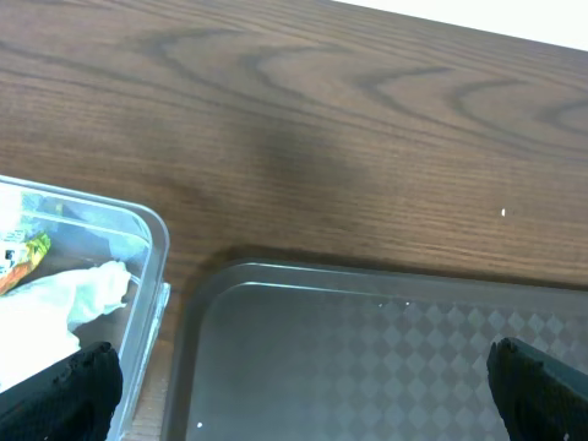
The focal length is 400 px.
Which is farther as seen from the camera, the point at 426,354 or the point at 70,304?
the point at 426,354

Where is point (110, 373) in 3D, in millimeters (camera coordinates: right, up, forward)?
(-45, -38, 99)

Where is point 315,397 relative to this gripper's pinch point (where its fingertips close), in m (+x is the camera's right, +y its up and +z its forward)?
(0.014, -0.085, 0.171)

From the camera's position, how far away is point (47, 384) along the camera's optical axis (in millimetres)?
75

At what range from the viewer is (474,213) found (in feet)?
1.139

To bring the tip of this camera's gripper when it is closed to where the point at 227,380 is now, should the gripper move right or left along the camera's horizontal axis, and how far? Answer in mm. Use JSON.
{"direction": "left", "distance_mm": 45}

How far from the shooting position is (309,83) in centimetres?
36.8

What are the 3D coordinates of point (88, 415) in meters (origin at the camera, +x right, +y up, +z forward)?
(-0.046, -0.044, 0.090)

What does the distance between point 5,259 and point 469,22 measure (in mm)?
474

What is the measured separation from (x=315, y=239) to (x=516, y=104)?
269 mm

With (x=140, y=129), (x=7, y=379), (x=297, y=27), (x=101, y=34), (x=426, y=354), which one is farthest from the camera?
(x=297, y=27)

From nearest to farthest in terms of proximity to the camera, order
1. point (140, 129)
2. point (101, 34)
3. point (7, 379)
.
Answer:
point (7, 379) → point (140, 129) → point (101, 34)

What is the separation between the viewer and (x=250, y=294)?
283 mm

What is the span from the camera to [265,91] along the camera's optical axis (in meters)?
0.356

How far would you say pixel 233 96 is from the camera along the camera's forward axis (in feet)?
1.142

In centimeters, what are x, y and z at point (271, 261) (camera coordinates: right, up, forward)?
(-1.6, -3.0, 29.1)

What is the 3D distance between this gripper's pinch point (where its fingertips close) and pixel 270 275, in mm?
193

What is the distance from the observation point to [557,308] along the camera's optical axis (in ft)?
1.059

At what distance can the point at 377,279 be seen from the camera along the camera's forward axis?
301mm

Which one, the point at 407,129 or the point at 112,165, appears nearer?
the point at 112,165

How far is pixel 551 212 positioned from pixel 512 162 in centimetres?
5.8

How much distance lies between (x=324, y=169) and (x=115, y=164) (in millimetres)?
165

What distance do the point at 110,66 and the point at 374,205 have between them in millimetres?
252

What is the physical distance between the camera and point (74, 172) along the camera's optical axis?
0.981ft

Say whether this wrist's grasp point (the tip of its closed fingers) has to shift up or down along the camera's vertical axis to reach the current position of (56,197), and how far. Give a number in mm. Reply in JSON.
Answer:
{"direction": "up", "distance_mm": 45}

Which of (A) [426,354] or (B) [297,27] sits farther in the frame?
(B) [297,27]

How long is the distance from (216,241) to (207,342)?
0.072 meters
